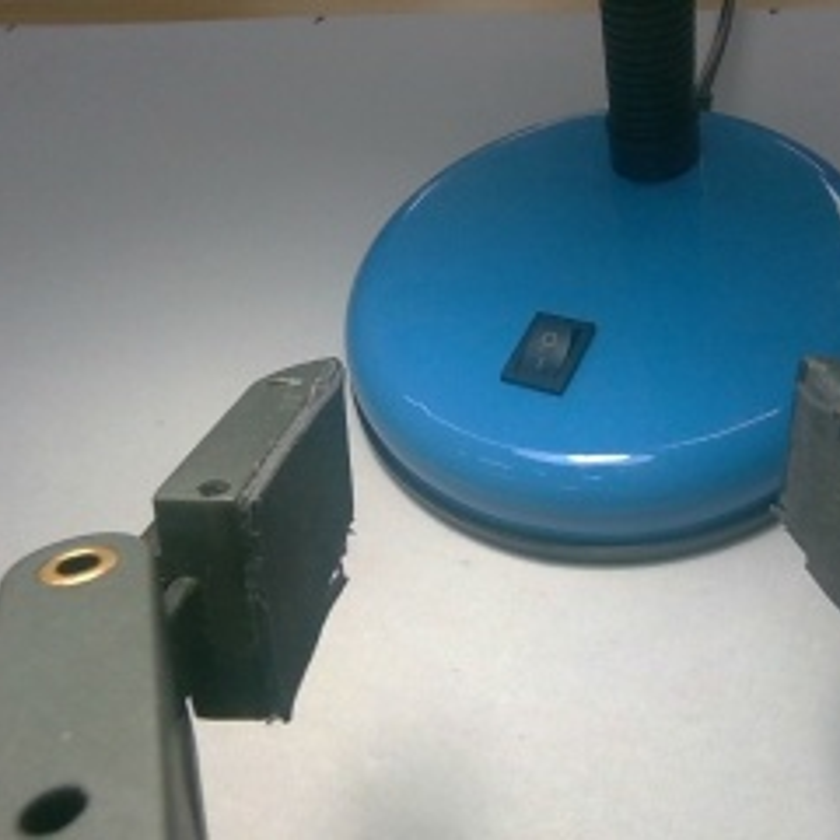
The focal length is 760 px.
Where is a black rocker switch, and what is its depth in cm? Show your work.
Pixel: (551, 348)
Edge pixels: (522, 339), (576, 365)
Size in the image = √((576 - 522)² + (365 - 339)²) = 60 px
Real size ≈ 1.4 cm
Depth = focal length × real size / size in the image = 760 × 1.4 / 60 = 17.7 cm
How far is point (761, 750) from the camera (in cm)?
14.2
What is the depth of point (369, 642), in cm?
16.8
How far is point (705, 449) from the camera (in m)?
0.158
